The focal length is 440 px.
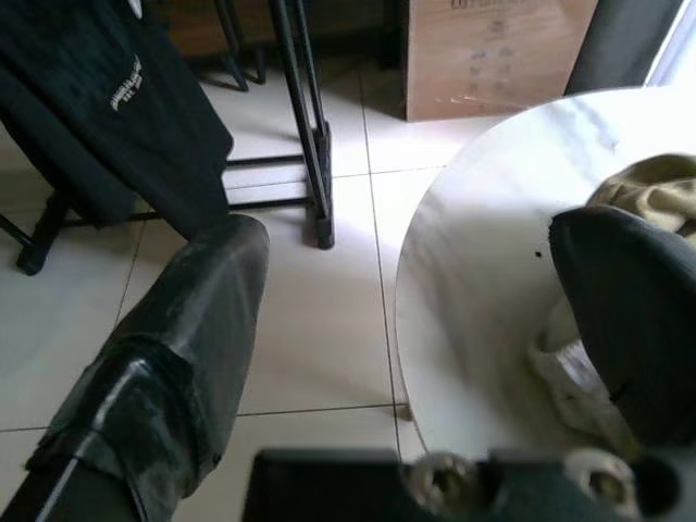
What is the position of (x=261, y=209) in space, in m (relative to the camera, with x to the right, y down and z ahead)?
(-0.186, -0.099, 0.943)

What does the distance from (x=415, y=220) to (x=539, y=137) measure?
0.16 m

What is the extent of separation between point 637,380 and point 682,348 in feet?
0.04

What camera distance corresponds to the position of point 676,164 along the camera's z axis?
0.32 metres

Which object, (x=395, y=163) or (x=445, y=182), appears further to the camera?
(x=395, y=163)

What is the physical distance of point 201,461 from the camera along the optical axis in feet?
0.23

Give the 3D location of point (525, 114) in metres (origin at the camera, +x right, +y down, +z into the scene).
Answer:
(0.177, -0.140, 0.437)

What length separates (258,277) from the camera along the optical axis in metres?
0.09

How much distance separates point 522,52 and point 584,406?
90.0 cm

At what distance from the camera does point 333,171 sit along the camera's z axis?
100.0 centimetres

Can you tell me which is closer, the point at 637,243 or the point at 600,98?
the point at 637,243

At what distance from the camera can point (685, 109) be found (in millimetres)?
440

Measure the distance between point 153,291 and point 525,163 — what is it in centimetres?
39.0

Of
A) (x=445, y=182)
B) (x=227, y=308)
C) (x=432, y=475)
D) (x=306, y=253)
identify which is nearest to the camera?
(x=432, y=475)

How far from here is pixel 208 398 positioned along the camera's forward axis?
2.64 inches

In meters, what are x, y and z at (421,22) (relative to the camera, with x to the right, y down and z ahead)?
(0.148, -0.474, 0.889)

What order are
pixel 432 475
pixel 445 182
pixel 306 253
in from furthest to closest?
pixel 306 253, pixel 445 182, pixel 432 475

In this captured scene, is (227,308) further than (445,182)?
No

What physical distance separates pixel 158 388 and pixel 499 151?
400mm

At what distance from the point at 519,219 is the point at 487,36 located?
0.72m

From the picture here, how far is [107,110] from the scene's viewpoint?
1.927 ft

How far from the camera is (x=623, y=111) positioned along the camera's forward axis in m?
0.44

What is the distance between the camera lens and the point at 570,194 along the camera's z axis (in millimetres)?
374
